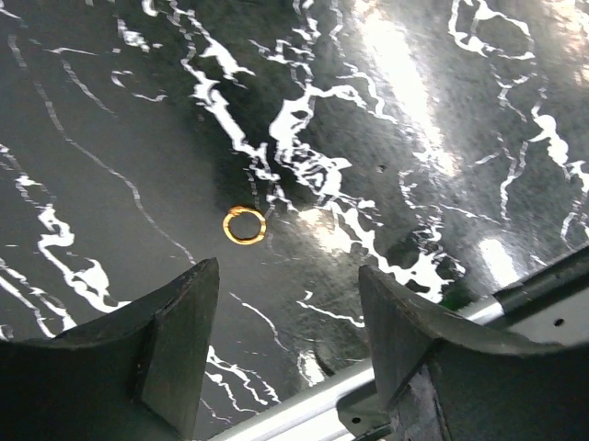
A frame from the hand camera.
**From the viewpoint of this shot, is point (x=344, y=118) under 10 in away?**
Yep

**What is the true 3D distance from point (x=217, y=216) to point (x=417, y=187) (inches)?**
4.1

**Please compute the straight-line distance between point (x=558, y=179) and point (x=64, y=180). Report lengths in inches.**
9.8

**Tell me the distance from the viewpoint to point (x=135, y=176). Report lengths in inches.**
6.9

**From where this photo was taken, how far away is point (x=217, y=216) (inches)?**
7.3

